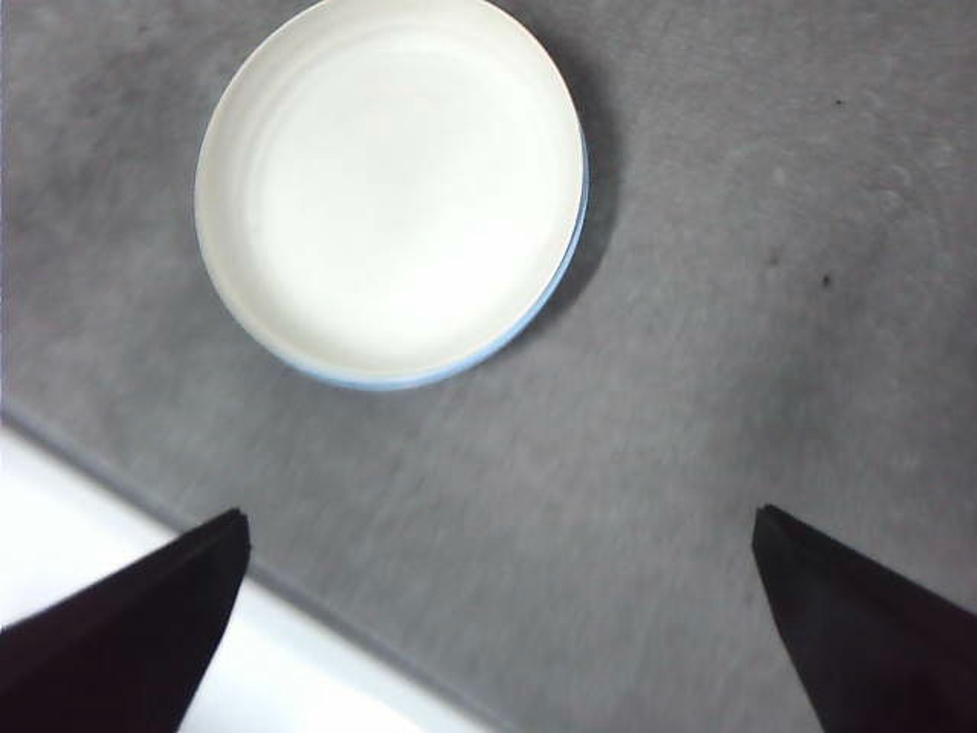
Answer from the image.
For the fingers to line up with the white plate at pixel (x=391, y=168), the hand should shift 5.9 cm to the left.
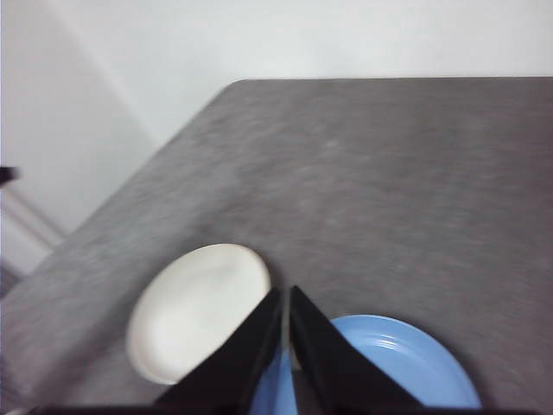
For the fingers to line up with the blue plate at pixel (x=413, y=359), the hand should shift 12.8 cm to the right.
